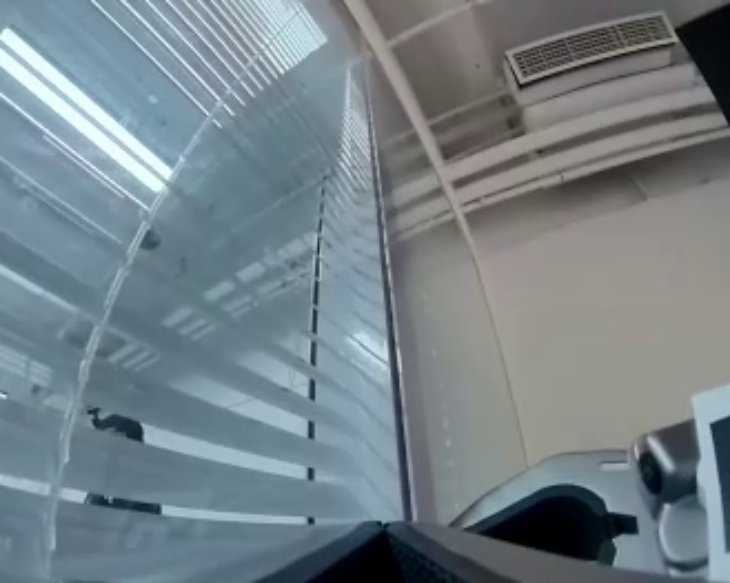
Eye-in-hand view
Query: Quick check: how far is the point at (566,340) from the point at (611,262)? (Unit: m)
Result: 0.55 m
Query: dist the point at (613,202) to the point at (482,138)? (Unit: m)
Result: 0.92 m
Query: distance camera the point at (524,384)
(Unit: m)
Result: 1.46 m
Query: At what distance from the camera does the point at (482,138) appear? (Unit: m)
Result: 2.03 m
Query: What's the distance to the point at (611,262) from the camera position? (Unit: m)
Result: 1.61 m
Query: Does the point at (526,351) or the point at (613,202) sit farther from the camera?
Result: The point at (613,202)
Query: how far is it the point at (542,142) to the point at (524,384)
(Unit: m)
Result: 1.25 m
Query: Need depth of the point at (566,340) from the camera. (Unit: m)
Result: 1.49 m
